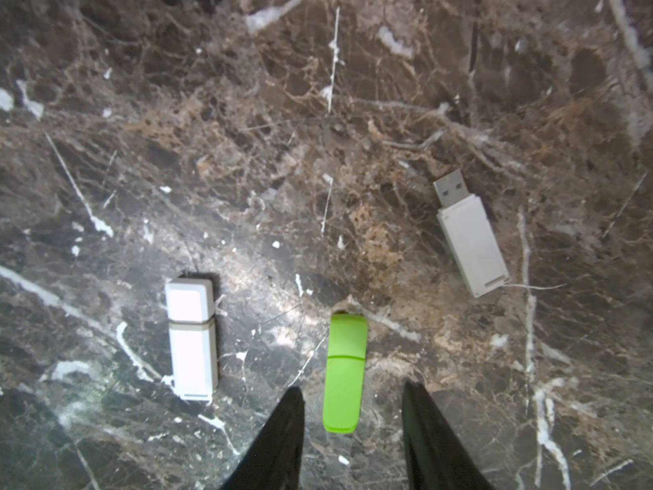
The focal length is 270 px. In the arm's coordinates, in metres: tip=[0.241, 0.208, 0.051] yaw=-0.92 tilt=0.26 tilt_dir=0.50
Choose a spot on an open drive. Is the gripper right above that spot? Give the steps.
Open drive: at (471, 241)
Going straight down, the gripper lands at: (353, 343)
Offset right in the image ≈ 0.052 m
Offset up in the image ≈ 0.046 m
Image right, in the arm's axes = (cos(yaw), sin(yaw)) = (cos(-0.92), sin(-0.92)) = (0.606, -0.796)
Image up, in the arm's axes = (-sin(yaw), cos(yaw)) = (0.796, 0.606)
Move = offset right · image right + offset up · image up = 0.052 · (0.606, -0.796) + 0.046 · (0.796, 0.606) = (0.068, -0.014) m
Goal = tip + move = (0.241, 0.208) + (0.068, -0.014) = (0.309, 0.194) m
Distance to move = √(0.068² + (-0.014)²) = 0.069 m
Lined up (within 0.02 m)? 0.069 ≥ 0.02, so no
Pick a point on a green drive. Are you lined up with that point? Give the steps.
Green drive: at (345, 373)
Going straight down, the gripper lands at: (353, 343)
Offset right in the image ≈ -0.004 m
Offset up in the image ≈ -0.015 m
Image right, in the arm's axes = (cos(yaw), sin(yaw)) = (cos(-0.92), sin(-0.92)) = (0.606, -0.796)
Image up, in the arm's axes = (-sin(yaw), cos(yaw)) = (0.796, 0.606)
Move = offset right · image right + offset up · image up = -0.004 · (0.606, -0.796) + (-0.015) · (0.796, 0.606) = (-0.014, -0.006) m
Goal = tip + move = (0.241, 0.208) + (-0.014, -0.006) = (0.227, 0.202) m
Distance to move = √((-0.014)² + (-0.006)²) = 0.015 m
Lined up (within 0.02 m)? 0.015 < 0.02, so yes
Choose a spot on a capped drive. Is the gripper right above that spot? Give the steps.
Capped drive: at (191, 340)
Going straight down, the gripper lands at: (353, 343)
Offset right in the image ≈ -0.074 m
Offset up in the image ≈ 0.002 m
Image right, in the arm's axes = (cos(yaw), sin(yaw)) = (cos(-0.92), sin(-0.92)) = (0.606, -0.796)
Image up, in the arm's axes = (-sin(yaw), cos(yaw)) = (0.796, 0.606)
Move = offset right · image right + offset up · image up = -0.074 · (0.606, -0.796) + 0.002 · (0.796, 0.606) = (-0.043, 0.060) m
Goal = tip + move = (0.241, 0.208) + (-0.043, 0.060) = (0.198, 0.268) m
Distance to move = √((-0.043)² + 0.060²) = 0.074 m
Lined up (within 0.02 m)? 0.074 ≥ 0.02, so no
